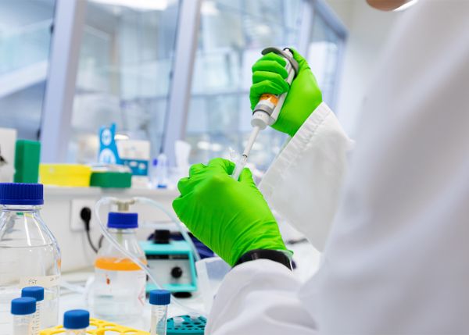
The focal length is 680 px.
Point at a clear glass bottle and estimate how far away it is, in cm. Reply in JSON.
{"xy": [119, 273], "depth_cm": 110.8}
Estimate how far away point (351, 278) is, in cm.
70.3
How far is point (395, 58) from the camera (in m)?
0.717
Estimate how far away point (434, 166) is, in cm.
71.1
